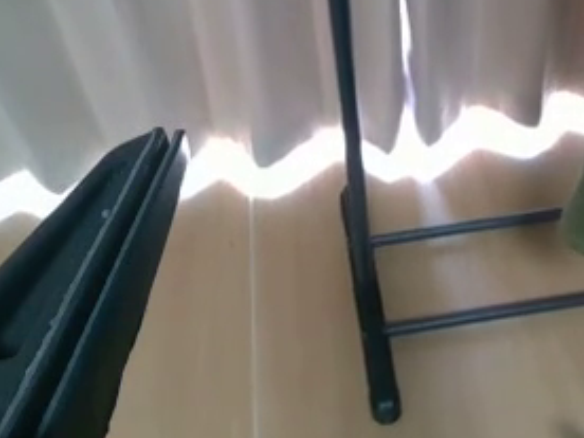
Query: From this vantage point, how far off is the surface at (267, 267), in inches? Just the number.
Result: 44.3
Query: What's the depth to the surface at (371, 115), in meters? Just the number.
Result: 1.103
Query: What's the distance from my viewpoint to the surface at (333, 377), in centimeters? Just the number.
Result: 99.3
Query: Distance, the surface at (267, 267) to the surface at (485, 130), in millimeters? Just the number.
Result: 442
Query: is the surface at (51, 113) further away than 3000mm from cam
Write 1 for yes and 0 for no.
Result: 0
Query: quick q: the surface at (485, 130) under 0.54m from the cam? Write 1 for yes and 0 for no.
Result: 0
